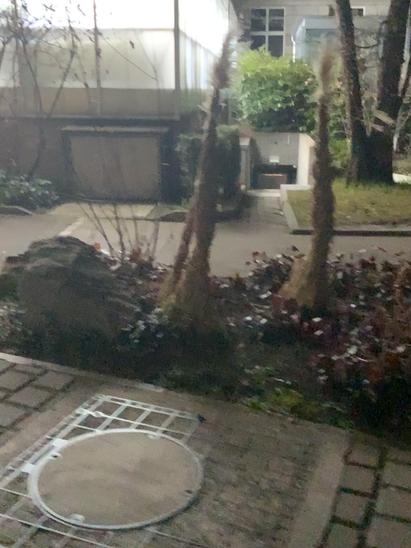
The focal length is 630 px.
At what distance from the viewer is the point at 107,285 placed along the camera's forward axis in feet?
12.7

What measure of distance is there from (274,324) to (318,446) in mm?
1296

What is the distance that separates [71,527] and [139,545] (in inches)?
10.0

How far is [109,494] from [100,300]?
1.54 metres

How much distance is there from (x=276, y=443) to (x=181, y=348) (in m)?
1.04

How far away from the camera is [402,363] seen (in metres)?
3.21

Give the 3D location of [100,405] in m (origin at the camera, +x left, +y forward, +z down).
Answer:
(0.50, 3.11, 0.63)

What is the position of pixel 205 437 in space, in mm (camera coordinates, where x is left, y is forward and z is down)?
(0, 2864, 730)

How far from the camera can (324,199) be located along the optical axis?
4.03 metres

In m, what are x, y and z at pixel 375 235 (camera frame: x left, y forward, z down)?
(-1.30, 4.82, -0.30)

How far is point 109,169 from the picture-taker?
4.60 meters

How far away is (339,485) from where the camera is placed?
8.34 ft

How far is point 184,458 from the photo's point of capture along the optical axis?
8.79 feet

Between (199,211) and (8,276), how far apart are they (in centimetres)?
166

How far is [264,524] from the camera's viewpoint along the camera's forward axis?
7.54 feet

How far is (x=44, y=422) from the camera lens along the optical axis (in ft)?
9.58

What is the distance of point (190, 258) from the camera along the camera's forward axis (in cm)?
370

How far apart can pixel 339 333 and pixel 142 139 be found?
2114 millimetres
